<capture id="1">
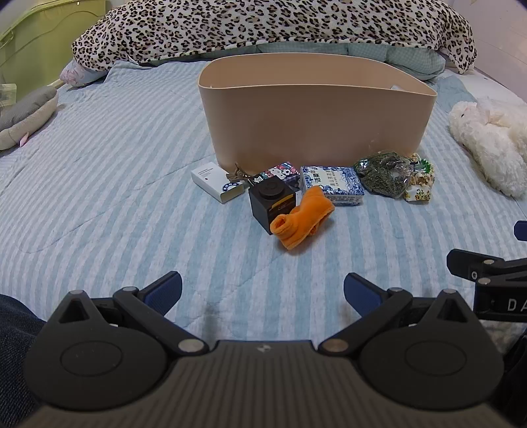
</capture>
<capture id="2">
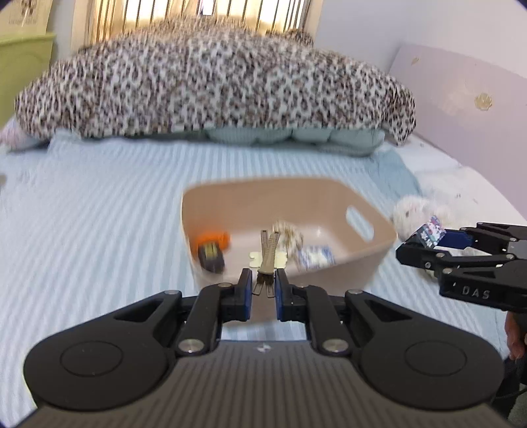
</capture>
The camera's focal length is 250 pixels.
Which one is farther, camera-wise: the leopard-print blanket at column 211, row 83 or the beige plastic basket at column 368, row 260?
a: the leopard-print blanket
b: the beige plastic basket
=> a
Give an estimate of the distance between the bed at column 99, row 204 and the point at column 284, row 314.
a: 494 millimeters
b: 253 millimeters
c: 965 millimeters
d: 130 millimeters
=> a
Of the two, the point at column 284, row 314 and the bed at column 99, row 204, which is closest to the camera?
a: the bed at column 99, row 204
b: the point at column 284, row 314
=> b
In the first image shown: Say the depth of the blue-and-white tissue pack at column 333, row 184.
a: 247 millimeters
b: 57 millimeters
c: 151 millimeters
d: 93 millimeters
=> a
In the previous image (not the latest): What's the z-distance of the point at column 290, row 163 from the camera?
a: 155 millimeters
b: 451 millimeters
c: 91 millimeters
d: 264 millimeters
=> d
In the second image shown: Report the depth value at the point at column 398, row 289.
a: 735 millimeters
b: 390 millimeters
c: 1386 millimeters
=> b
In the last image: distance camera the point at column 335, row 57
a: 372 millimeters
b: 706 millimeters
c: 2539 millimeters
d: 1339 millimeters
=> b
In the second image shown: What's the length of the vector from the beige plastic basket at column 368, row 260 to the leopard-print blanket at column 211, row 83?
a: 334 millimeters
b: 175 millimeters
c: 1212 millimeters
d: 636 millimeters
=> d
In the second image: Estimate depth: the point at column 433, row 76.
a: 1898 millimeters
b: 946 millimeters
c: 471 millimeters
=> b
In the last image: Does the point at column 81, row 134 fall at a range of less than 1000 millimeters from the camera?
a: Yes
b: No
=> a
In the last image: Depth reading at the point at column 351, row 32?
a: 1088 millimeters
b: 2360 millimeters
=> a
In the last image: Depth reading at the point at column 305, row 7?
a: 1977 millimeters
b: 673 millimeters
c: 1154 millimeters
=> c
